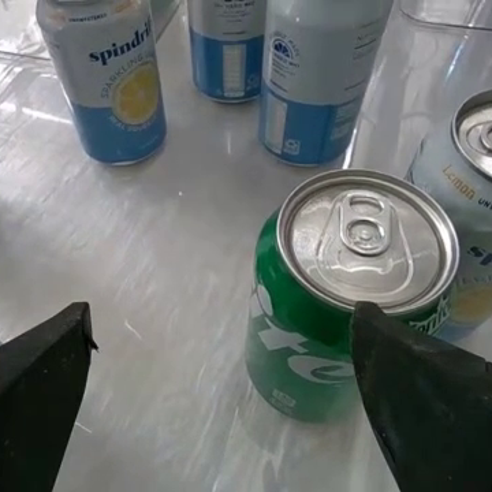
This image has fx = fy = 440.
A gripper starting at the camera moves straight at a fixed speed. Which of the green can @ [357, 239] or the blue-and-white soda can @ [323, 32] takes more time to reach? The blue-and-white soda can.
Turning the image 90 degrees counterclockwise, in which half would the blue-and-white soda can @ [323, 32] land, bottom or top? Top.
